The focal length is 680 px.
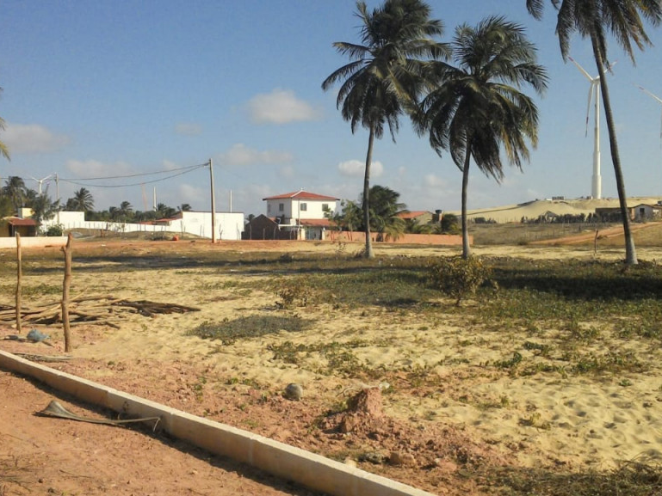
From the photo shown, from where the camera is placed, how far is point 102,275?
25549 millimetres

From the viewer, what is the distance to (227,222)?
78445 millimetres

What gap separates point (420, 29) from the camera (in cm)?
3029

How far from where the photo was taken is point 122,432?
6.34m

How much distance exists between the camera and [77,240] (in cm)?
5850

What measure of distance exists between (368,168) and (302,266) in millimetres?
6986

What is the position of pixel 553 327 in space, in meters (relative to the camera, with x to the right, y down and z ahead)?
(3.94, 1.41, 12.01)

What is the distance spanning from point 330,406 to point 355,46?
2631cm

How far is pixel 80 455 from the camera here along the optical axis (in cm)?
570

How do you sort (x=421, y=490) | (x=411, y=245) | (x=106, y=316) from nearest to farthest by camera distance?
(x=421, y=490) < (x=106, y=316) < (x=411, y=245)

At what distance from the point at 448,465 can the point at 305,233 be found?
66.2 meters

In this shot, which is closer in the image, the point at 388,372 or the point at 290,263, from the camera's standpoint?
the point at 388,372

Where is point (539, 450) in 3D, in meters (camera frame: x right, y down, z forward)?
(1.78, 1.73, 5.78)

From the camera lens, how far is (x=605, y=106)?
21.7m

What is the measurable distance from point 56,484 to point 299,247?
4349 cm

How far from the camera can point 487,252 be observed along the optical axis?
39667mm

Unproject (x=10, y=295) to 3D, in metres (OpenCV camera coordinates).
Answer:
(-9.03, 1.34, 19.18)

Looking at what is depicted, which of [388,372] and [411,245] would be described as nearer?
[388,372]

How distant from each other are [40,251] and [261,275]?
27470mm

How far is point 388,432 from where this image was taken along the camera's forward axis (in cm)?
612

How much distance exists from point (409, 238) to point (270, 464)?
171ft

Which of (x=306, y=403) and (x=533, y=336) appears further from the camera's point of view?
(x=533, y=336)

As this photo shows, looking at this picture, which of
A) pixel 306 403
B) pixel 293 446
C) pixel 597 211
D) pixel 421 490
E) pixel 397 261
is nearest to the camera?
pixel 421 490
